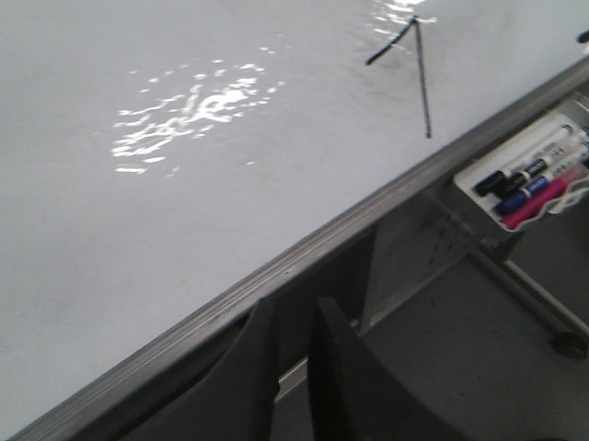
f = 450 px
Is the point at 524,202 more than 20 cm from where the picture was taken?
(a) No (b) Yes
(b)

Is the point at 490,170 set back farther from the camera than the point at 23,265?
(a) No (b) Yes
(b)

depth of the point at 433,299
(a) 55.9 cm (b) 115.8 cm
(b)

At what distance from the camera does the point at 138,208 appear?
(a) 6.8 cm (b) 12.9 cm (c) 24.7 cm (d) 47.2 cm
(c)

At what distance from the camera does the point at 28,24 appear?
(a) 31.5 cm (b) 21.3 cm (c) 9.7 cm (d) 14.3 cm
(b)

i need the depth for the point at 274,392
(a) 5.5 cm (b) 11.8 cm
(b)

Any idea how far the point at 28,24 is from the point at 138,208?
(a) 3.0 cm (b) 1.6 cm (c) 10.0 cm (d) 5.5 cm
(c)

